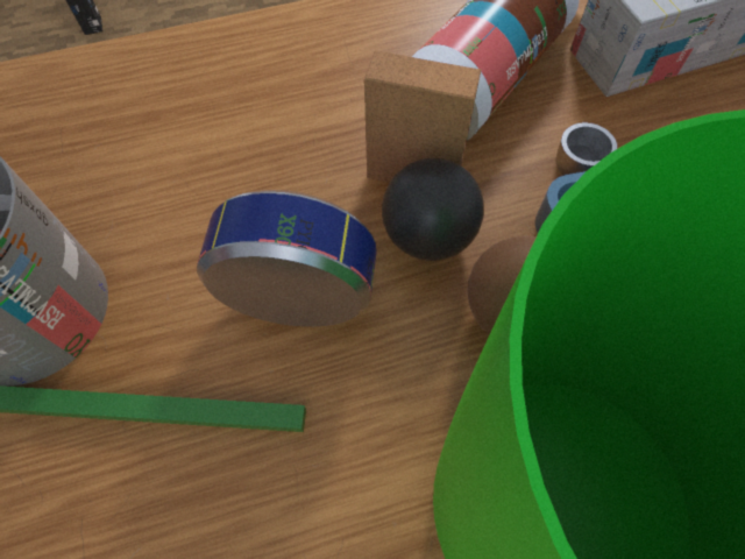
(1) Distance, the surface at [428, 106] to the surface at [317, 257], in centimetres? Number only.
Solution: 10.7
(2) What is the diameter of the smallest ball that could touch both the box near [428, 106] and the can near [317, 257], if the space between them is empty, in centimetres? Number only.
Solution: 6.9
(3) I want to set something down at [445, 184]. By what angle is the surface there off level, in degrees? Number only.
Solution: 10
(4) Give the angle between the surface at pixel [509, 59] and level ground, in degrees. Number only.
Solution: 54
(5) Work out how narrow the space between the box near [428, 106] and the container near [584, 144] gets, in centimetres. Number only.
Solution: 6.1
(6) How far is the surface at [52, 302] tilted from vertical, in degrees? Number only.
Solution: 1
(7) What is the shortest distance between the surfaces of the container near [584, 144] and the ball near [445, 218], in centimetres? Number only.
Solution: 7.0
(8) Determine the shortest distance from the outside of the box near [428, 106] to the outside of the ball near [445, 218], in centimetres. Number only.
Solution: 0.4
